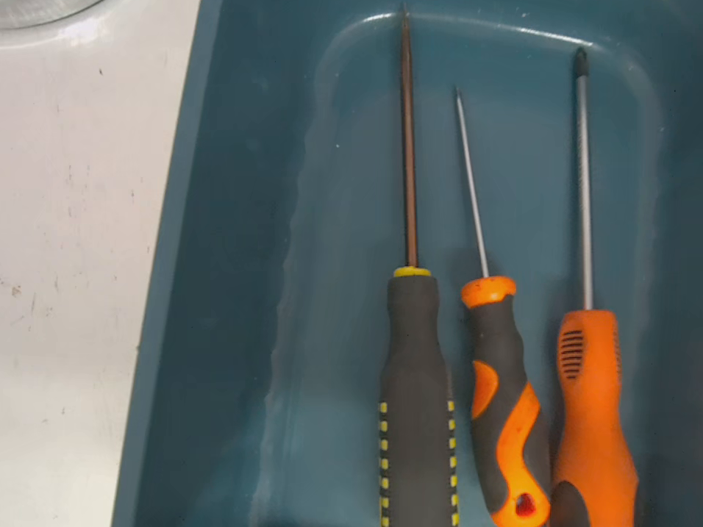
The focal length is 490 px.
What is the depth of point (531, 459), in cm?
15.9
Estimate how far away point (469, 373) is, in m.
0.185
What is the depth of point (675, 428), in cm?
16.8
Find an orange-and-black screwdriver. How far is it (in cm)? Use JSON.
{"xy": [593, 475], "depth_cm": 16.0}
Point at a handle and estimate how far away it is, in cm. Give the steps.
Location: (509, 425)
Edge pixels: (473, 407), (538, 401)
Size in pixels = √((538 − 473)² + (407 − 401)²) = 65 px
Actual size ≈ 2.1 cm
Distance = focal length × actual size / size in pixels = 490 × 2.1 / 65 = 15.8 cm
